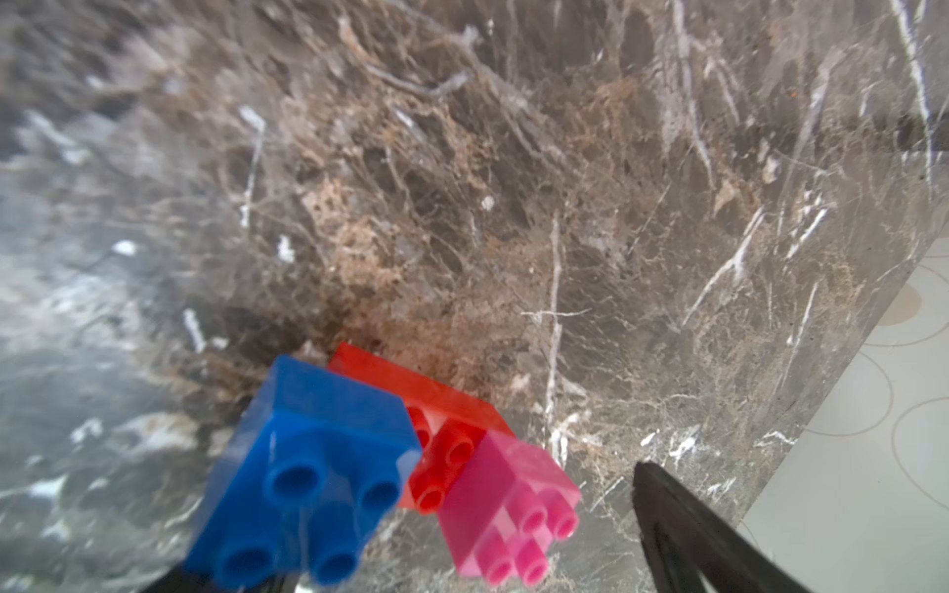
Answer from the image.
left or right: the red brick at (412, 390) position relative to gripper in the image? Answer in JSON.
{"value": "left"}
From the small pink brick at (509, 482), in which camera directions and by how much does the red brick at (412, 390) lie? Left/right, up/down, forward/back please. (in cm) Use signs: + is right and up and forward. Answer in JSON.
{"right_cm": -2.7, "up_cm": 2.2, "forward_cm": 0.5}
